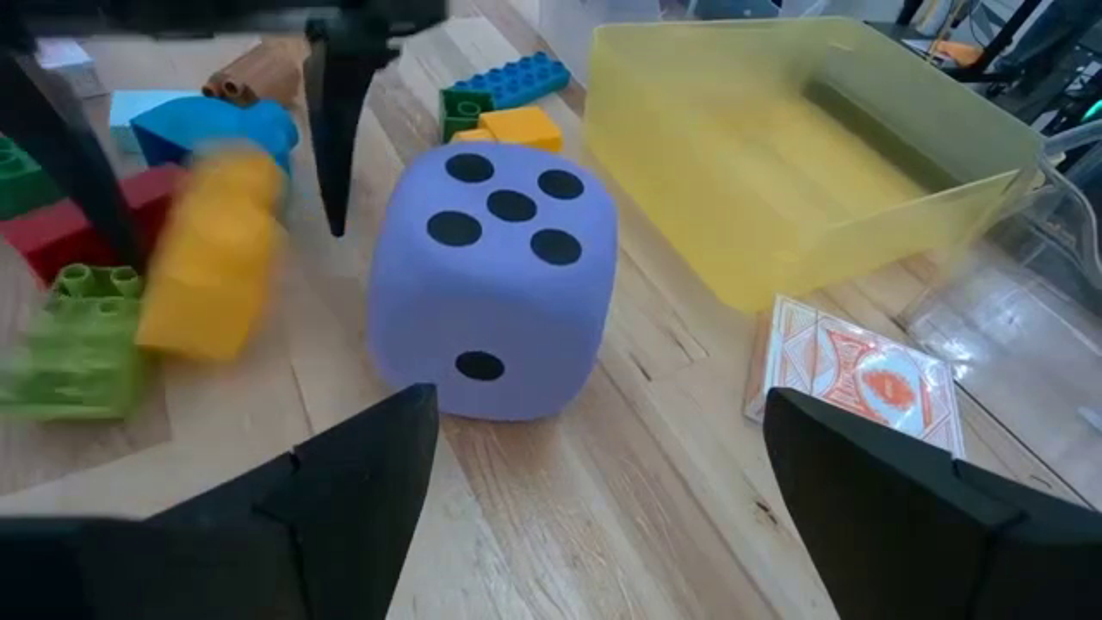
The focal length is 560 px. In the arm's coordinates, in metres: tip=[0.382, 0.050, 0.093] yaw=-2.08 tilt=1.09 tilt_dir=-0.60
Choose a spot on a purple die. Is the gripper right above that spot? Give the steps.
Purple die: at (495, 248)
Spot straight below the gripper: (529, 576)
Error right in the picture: about -0.023 m
Error up in the picture: about 0.072 m
Picture right, in the arm's axes = (cos(yaw), sin(yaw)) = (cos(-2.08), sin(-2.08)) = (-0.487, -0.873)
Picture up, in the arm's axes = (-sin(yaw), cos(yaw)) = (0.873, -0.487)
Move = error right * picture right + error up * picture up = -0.023 * (-0.487, -0.873) + 0.072 * (0.873, -0.487) = (0.074, -0.015) m
New position = tip + move = (0.382, 0.050) + (0.074, -0.015) = (0.456, 0.035) m
Distance to move = sqrt(0.074^2 + (-0.015)^2) = 0.076 m
Lined up (within 0.02 m)? 0.076 >= 0.02, so no
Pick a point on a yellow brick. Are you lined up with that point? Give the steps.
Yellow brick: at (522, 126)
Spot straight below the gripper: (529, 576)
Error right in the picture: about -0.015 m
Error up in the picture: about 0.221 m
Picture right, in the arm's axes = (cos(yaw), sin(yaw)) = (cos(-2.08), sin(-2.08)) = (-0.487, -0.873)
Picture up, in the arm's axes = (-sin(yaw), cos(yaw)) = (0.873, -0.487)
Move = error right * picture right + error up * picture up = -0.015 * (-0.487, -0.873) + 0.221 * (0.873, -0.487) = (0.200, -0.095) m
New position = tip + move = (0.382, 0.050) + (0.200, -0.095) = (0.582, -0.045) m
Distance to move = sqrt(0.200^2 + (-0.095)^2) = 0.221 m
Lined up (within 0.02 m)? 0.221 >= 0.02, so no
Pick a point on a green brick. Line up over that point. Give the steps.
Green brick: at (28, 190)
Spot straight below the gripper: (529, 576)
Error right in the picture: about -0.221 m
Error up in the picture: about 0.138 m
Picture right, in the arm's axes = (cos(yaw), sin(yaw)) = (cos(-2.08), sin(-2.08)) = (-0.487, -0.873)
Picture up, in the arm's axes = (-sin(yaw), cos(yaw)) = (0.873, -0.487)
Move = error right * picture right + error up * picture up = -0.221 * (-0.487, -0.873) + 0.138 * (0.873, -0.487) = (0.228, 0.126) m
New position = tip + move = (0.382, 0.050) + (0.228, 0.126) = (0.610, 0.176) m
Distance to move = sqrt(0.228^2 + 0.126^2) = 0.260 m
Lined up already (within 0.02 m)? 0.260 >= 0.02, so no
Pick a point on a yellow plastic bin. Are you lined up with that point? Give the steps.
Yellow plastic bin: at (810, 157)
Spot straight below the gripper: (529, 576)
Error right in the picture: about 0.201 m
Error up in the picture: about 0.299 m
Picture right, in the arm's axes = (cos(yaw), sin(yaw)) = (cos(-2.08), sin(-2.08)) = (-0.487, -0.873)
Picture up, in the arm's axes = (-sin(yaw), cos(yaw)) = (0.873, -0.487)
Move = error right * picture right + error up * picture up = 0.201 * (-0.487, -0.873) + 0.299 * (0.873, -0.487) = (0.163, -0.321) m
New position = tip + move = (0.382, 0.050) + (0.163, -0.321) = (0.545, -0.271) m
Distance to move = sqrt(0.163^2 + (-0.321)^2) = 0.360 m
Lined up (within 0.02 m)? 0.360 >= 0.02, so no
